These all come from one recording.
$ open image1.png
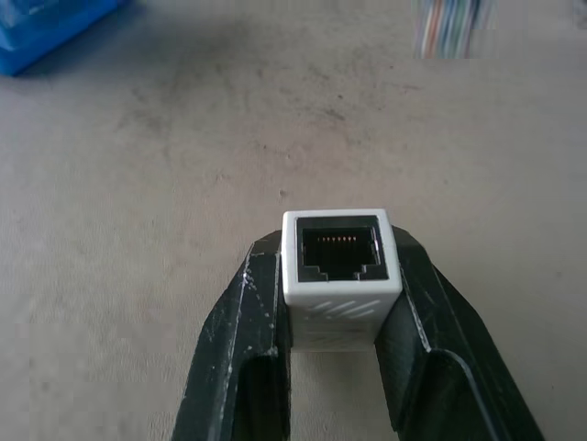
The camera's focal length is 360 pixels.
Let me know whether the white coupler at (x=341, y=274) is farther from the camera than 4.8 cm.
Yep
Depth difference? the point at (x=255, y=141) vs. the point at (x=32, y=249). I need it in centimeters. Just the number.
4
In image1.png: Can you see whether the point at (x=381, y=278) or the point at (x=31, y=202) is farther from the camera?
point at (x=31, y=202)
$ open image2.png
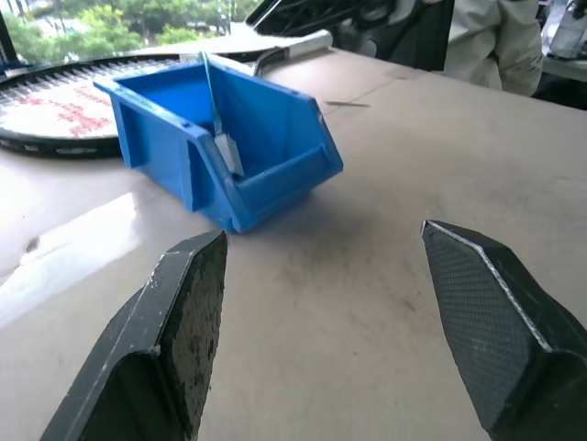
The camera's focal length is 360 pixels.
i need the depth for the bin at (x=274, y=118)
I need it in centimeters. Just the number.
29
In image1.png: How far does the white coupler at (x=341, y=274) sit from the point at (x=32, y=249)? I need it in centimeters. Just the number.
9
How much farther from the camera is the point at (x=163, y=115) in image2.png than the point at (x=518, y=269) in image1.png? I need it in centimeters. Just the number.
12
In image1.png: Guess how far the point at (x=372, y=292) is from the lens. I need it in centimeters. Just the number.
7
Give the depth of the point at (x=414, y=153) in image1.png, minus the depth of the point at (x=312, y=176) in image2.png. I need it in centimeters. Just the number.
-12
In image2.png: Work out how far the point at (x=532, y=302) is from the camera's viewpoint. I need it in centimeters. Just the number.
6
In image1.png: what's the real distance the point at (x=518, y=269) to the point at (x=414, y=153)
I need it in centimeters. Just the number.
6
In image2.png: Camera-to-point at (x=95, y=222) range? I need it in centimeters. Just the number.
26
